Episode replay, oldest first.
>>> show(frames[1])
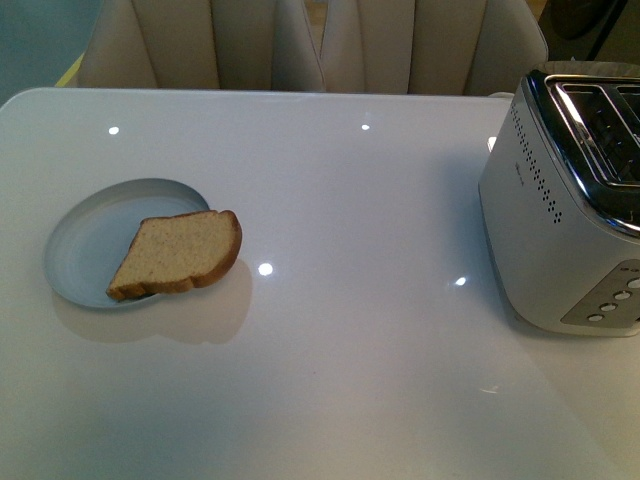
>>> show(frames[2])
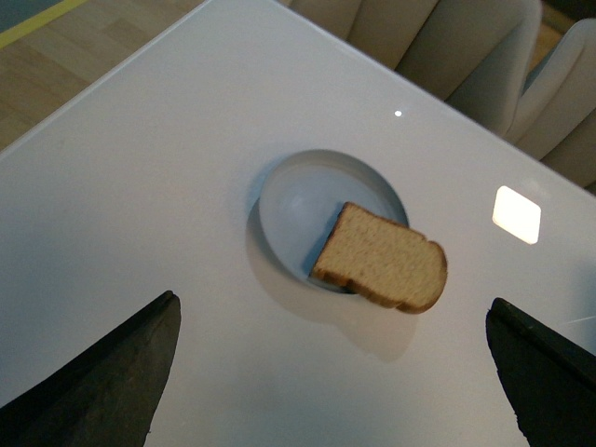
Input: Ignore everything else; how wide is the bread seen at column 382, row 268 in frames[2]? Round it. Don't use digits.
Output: Six inches.
